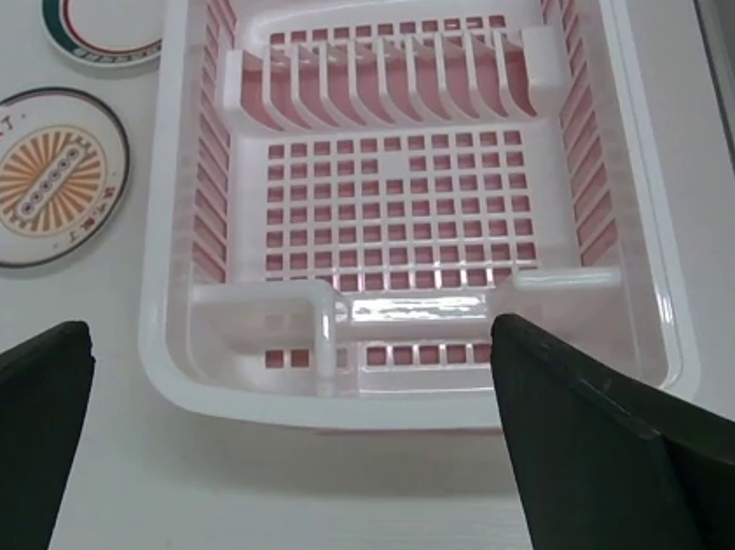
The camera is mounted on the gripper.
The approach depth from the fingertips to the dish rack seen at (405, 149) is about three hundred fifty millimetres.
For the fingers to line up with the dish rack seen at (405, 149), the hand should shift eighty-four millimetres right.
